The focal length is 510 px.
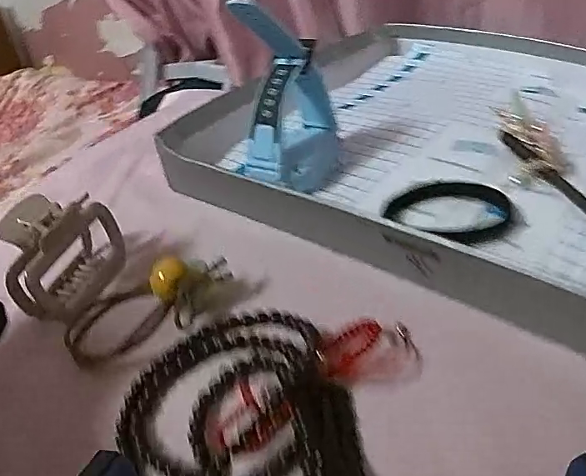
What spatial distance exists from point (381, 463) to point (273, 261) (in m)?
0.111

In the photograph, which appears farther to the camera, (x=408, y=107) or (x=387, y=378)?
(x=408, y=107)

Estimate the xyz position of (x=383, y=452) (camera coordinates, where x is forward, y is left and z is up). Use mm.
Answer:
(143, -27, -64)

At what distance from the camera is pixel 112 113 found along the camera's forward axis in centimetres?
134.7

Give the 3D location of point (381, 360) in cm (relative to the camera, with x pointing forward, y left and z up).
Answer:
(17.2, -3.0, -4.2)

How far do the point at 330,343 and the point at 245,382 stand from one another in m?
0.034

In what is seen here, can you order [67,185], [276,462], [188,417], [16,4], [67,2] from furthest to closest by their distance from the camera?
[16,4], [67,2], [67,185], [188,417], [276,462]

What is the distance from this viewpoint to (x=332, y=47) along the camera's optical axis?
0.386 m

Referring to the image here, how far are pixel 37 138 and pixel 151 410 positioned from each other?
144.1cm

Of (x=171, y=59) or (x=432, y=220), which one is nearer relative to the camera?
(x=432, y=220)

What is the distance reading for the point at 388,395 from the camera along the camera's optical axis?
160 millimetres

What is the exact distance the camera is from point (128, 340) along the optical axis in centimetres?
20.9

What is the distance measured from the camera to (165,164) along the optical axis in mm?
288

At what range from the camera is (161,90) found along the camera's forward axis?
1.163m

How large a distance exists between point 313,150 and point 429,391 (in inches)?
5.88

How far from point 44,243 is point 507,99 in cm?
28.9

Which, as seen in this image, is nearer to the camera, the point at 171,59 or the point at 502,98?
the point at 502,98

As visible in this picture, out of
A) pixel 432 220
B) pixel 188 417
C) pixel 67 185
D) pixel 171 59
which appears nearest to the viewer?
pixel 188 417

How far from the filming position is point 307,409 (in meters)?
0.156

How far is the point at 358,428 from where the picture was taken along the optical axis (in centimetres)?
15.2

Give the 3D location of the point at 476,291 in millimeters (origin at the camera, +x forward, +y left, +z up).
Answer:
(172, -65, -18)

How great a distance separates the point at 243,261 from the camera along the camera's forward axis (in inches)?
9.27

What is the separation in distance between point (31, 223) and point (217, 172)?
0.095 meters
